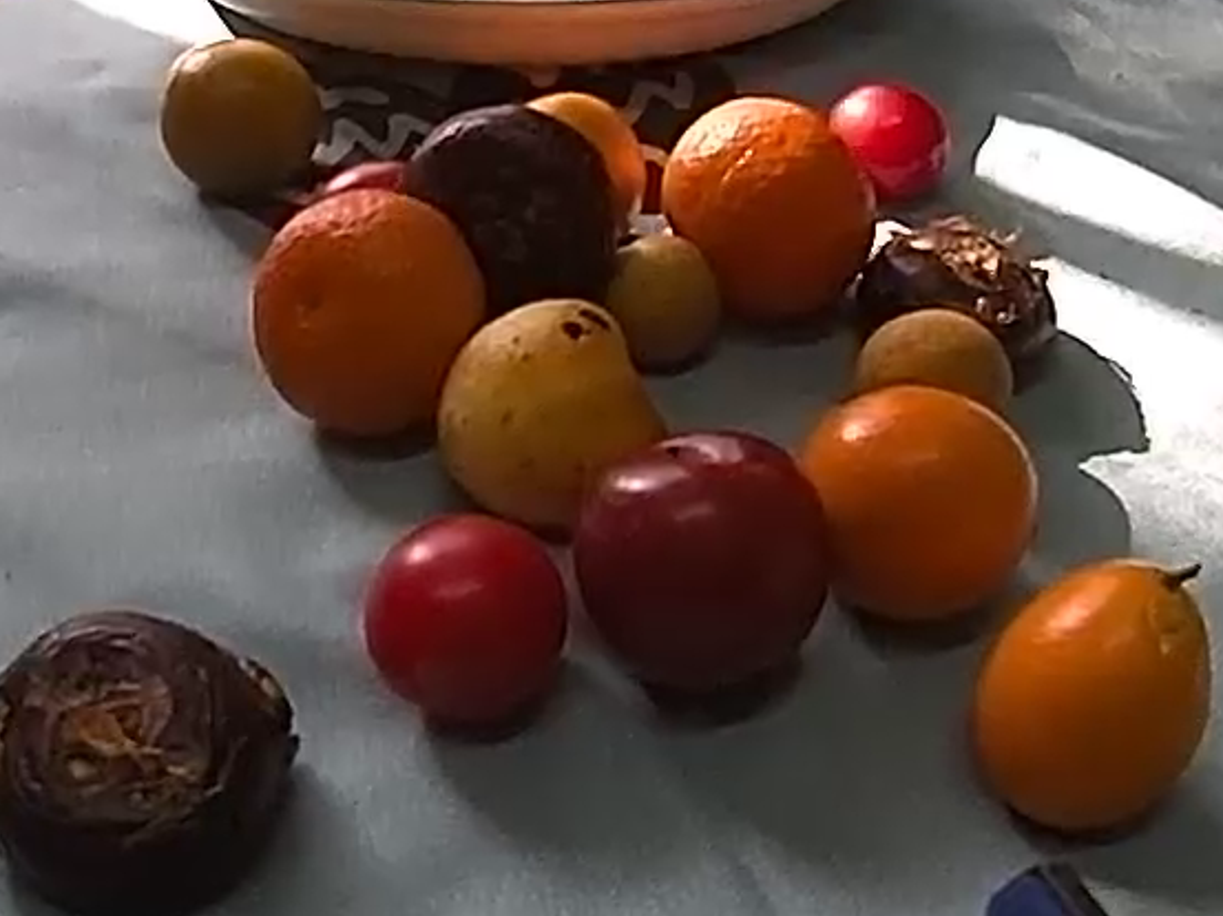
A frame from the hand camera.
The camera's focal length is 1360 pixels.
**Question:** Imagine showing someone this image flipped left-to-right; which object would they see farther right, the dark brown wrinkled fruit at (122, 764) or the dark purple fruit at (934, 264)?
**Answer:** the dark brown wrinkled fruit

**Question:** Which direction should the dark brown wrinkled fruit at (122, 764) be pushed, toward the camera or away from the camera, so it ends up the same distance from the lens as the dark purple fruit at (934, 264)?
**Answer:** away from the camera

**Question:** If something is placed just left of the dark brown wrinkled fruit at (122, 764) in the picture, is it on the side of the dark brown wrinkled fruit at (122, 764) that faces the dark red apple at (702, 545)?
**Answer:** no

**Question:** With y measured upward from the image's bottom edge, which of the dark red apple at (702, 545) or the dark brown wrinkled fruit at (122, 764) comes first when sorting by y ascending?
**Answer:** the dark brown wrinkled fruit

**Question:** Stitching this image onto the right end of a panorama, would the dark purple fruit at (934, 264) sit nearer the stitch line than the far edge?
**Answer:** no

